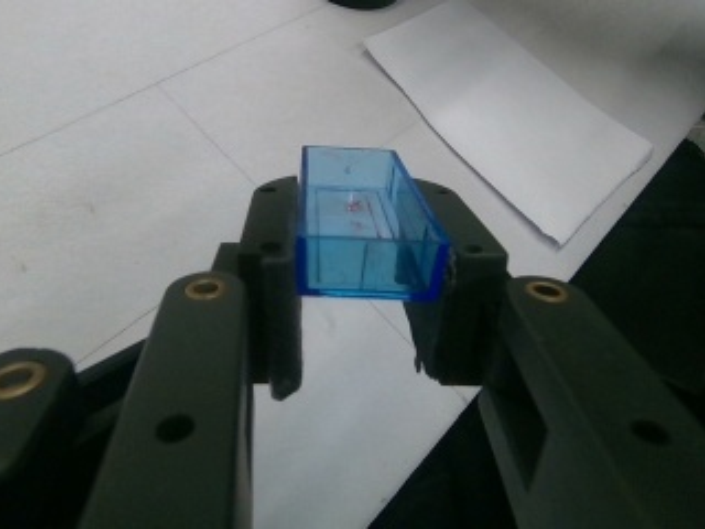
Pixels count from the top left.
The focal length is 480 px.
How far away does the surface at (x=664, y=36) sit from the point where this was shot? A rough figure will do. 0.35 m
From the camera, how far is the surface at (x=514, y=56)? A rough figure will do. 0.30 m
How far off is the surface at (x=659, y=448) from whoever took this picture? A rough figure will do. 0.05 m
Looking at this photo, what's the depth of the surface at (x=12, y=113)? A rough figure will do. 0.19 m
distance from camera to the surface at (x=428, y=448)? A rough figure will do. 0.18 m
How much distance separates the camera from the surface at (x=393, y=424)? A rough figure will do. 0.18 m
